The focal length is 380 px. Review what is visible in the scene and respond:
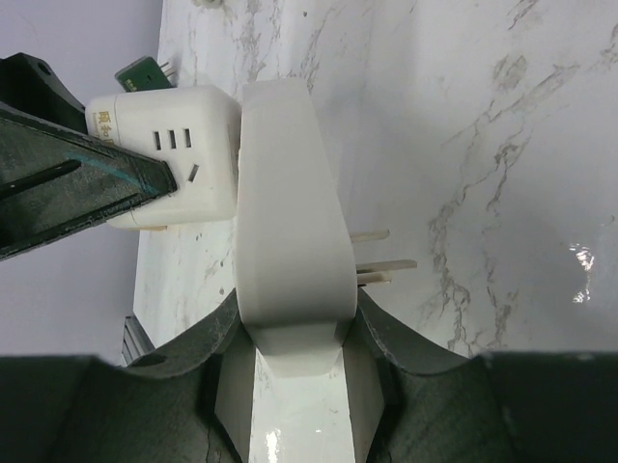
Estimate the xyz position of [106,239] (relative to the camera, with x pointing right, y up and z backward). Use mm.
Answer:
(-380, -14, -710)

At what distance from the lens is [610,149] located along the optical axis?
110 mm

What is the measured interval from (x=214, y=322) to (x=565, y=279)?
4.23 inches

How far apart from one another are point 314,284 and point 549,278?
0.082 m

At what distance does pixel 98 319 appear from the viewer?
722 millimetres

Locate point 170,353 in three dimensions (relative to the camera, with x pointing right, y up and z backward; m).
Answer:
(-0.028, -0.025, -0.077)

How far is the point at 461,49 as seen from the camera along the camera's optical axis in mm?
155

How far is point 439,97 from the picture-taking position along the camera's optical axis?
0.533 ft

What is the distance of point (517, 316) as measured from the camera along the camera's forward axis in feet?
0.424

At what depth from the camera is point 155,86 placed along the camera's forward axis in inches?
20.82

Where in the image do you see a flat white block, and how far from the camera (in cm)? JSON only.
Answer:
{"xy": [285, 212], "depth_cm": 10.6}

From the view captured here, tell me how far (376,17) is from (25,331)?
76.3cm

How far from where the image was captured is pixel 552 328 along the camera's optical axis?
0.393 ft

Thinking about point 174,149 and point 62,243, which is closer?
point 174,149

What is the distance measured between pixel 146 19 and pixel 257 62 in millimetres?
525

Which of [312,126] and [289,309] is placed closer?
[289,309]

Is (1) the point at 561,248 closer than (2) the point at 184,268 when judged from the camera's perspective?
Yes

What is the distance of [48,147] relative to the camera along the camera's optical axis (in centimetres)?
14.3
